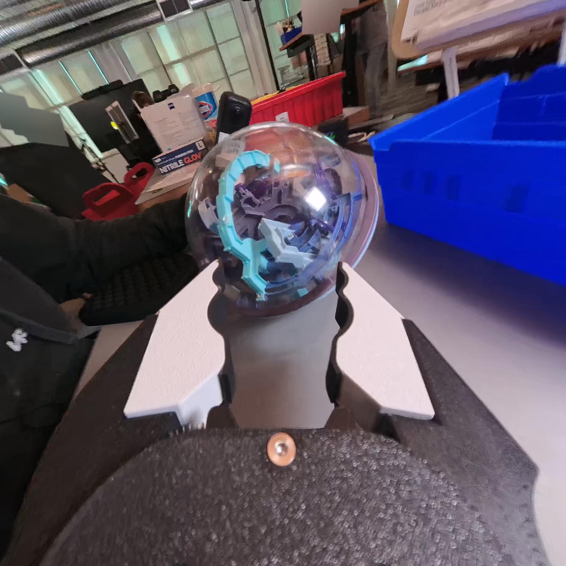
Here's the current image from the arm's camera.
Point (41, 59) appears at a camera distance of 473.9 cm.
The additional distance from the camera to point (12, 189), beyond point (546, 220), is 197.5 cm.
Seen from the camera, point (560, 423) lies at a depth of 12.4 cm.
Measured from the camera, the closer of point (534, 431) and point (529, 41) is point (534, 431).
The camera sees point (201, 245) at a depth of 16.5 cm.
